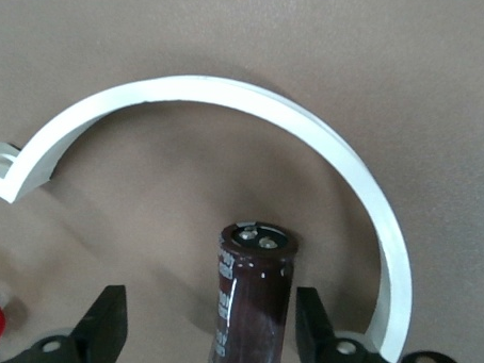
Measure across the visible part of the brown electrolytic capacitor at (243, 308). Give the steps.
Physical size ≈ 2.5 cm
Endpoints: (217, 305), (286, 314)
Size in pixels = √((286 - 217)² + (314 - 305)²) = 70 px
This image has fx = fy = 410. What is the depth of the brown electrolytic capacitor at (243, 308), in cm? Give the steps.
Distance = focal length × physical size / size in pixels = 410 × 2.5 / 70 = 14.6 cm
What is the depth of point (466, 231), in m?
0.155
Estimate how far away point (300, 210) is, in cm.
16.4
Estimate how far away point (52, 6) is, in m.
0.159
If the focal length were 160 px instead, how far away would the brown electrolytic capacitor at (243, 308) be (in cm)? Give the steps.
Distance = focal length × physical size / size in pixels = 160 × 2.5 / 70 = 5.7 cm
